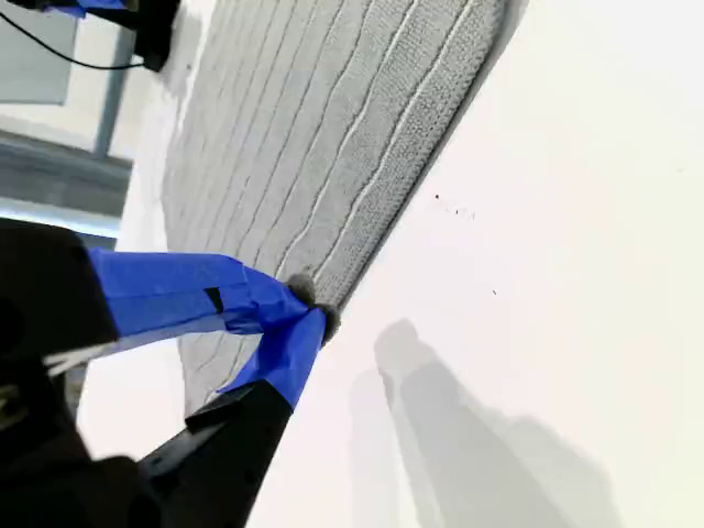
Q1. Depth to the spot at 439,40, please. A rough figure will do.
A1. approx. 141 mm

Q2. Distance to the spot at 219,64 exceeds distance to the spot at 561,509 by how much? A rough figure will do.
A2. approx. 273 mm

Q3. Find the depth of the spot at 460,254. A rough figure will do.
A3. approx. 127 mm

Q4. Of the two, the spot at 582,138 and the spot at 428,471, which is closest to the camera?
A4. the spot at 582,138

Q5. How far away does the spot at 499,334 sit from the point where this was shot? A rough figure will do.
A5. approx. 114 mm

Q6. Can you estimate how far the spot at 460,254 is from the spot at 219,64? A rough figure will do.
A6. approx. 310 mm

